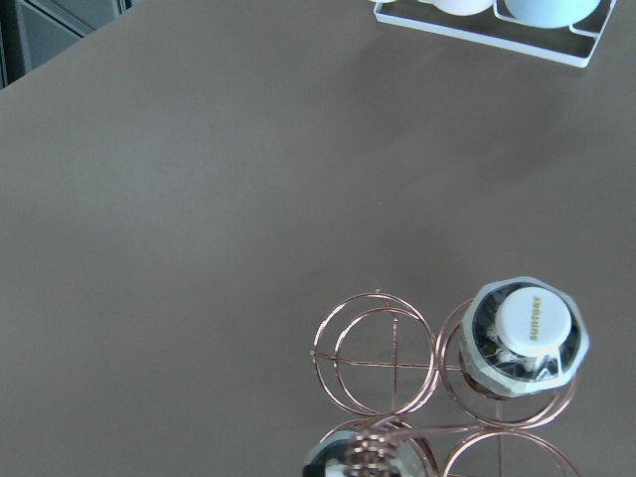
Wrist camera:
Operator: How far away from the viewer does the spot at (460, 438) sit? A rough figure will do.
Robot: 45 centimetres
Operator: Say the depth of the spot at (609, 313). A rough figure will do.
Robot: 42 centimetres
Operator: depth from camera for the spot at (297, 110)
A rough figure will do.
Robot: 56 centimetres
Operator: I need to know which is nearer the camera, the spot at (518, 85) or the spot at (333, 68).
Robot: The spot at (518, 85)
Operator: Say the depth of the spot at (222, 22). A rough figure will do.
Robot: 62 centimetres
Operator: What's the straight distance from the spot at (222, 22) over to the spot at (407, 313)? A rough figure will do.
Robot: 45 centimetres
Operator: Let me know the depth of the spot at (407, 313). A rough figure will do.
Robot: 48 centimetres
